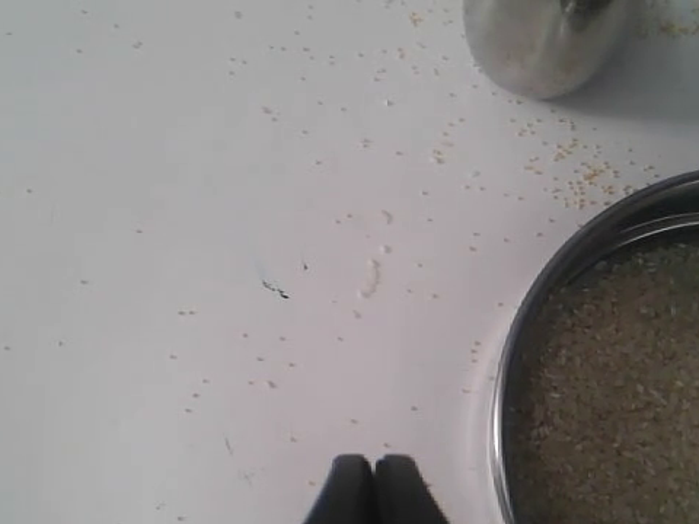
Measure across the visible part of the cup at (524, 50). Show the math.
True span ≈ 6.1 cm
Edges: (471, 50), (612, 50)
Span in pixels = 612 - 471 = 141 px
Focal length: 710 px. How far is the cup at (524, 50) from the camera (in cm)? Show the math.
Depth = focal length × true span / span in pixels = 710 × 6.1 / 141 = 30.7 cm
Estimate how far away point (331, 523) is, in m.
0.092
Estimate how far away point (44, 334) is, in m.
0.317
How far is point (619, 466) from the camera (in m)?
0.281
